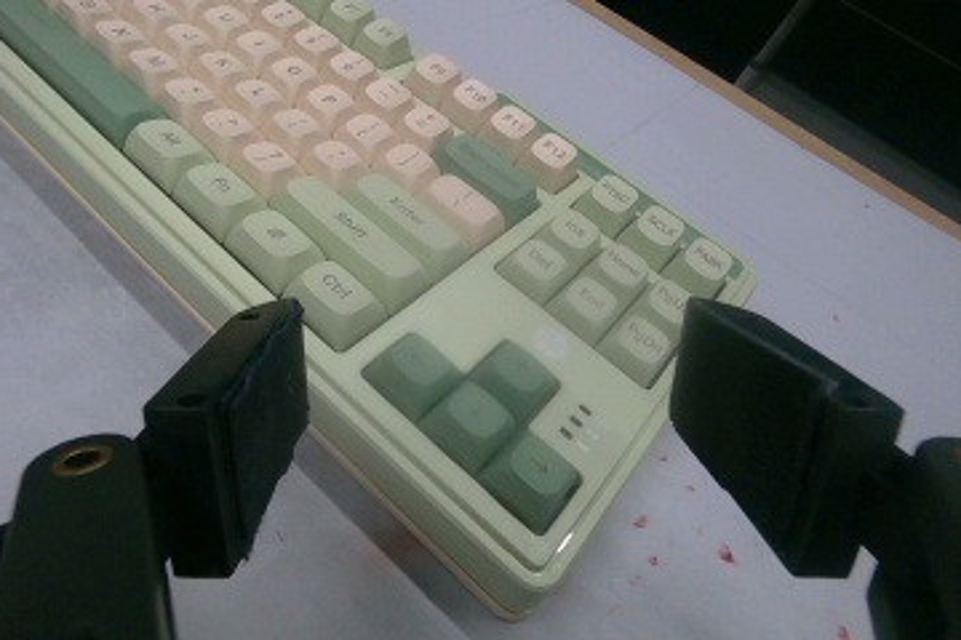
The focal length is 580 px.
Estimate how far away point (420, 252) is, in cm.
16.8
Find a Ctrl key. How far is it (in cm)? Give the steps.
Position in the image: (345, 313)
Opposite edges: (303, 272), (364, 333)
Size in the image = sqrt((364 - 303)**2 + (333 - 272)**2) = 86 px
Actual size ~ 2.2 cm
Distance from the camera = focal length * actual size / size in the image = 580 * 2.2 / 86 = 14.8 cm
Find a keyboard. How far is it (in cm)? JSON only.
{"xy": [297, 161], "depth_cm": 18.3}
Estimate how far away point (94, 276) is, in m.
0.165
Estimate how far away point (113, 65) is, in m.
0.188
